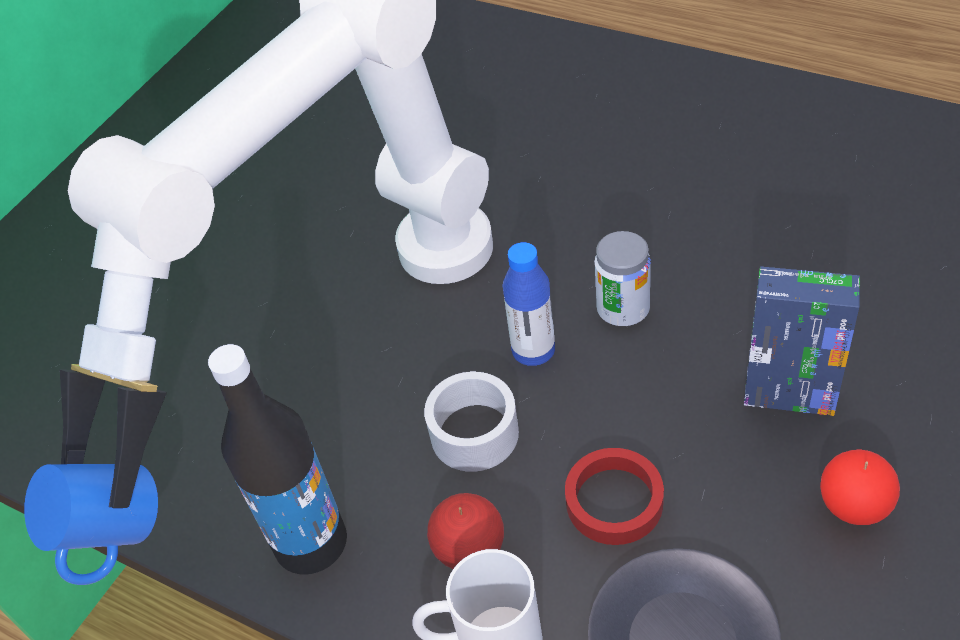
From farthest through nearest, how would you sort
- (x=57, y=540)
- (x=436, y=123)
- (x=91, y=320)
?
1. (x=91, y=320)
2. (x=436, y=123)
3. (x=57, y=540)

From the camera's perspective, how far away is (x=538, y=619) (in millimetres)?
985

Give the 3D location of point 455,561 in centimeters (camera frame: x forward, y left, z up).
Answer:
(104.7, 2.3, -22.9)

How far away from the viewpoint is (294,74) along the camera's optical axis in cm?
102.1

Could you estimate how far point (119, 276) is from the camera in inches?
39.66

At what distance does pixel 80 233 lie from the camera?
1.47 metres

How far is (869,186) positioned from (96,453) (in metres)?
0.97

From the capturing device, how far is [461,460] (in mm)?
1145

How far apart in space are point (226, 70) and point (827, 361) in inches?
39.87

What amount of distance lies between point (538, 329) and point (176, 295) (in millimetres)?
476

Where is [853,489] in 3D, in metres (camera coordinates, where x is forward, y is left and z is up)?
(1.029, -0.347, -0.158)

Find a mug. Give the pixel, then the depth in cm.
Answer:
(86, 514), 98.5 cm

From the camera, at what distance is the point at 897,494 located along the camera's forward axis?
1038 millimetres

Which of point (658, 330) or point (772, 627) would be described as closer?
point (772, 627)

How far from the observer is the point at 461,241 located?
132.3 centimetres

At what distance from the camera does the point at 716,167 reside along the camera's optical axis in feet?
4.63

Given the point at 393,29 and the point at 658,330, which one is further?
the point at 658,330

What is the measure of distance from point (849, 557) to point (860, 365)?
23.3 cm
